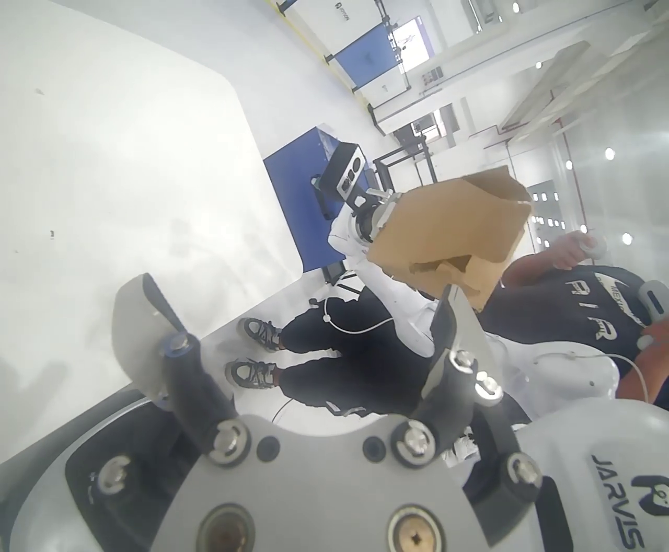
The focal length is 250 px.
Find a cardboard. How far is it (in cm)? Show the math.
Pixel: (458, 230)
Edge pixels: (419, 289), (489, 170)
Span in pixels = √((489 - 419)² + (289 - 170)²) = 138 px
Physical span ≈ 9.3 cm
Distance = focal length × physical span / span in pixels = 250 × 9.3 / 138 = 16.8 cm
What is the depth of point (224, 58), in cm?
184.9
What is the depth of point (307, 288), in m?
2.037
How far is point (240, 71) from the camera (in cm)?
198.9
